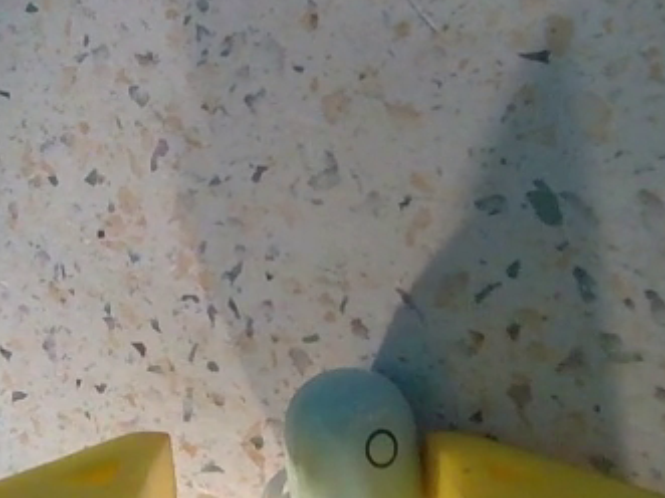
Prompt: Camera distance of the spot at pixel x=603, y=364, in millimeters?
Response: About 87 mm

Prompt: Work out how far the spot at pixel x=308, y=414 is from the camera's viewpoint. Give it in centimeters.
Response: About 9.3 cm

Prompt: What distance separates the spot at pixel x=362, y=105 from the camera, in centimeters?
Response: About 9.6 cm

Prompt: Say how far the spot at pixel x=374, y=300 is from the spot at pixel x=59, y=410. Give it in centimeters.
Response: About 6.1 cm

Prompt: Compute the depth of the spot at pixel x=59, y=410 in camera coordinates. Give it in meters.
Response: About 0.128 m

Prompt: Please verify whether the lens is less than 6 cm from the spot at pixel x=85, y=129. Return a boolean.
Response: False

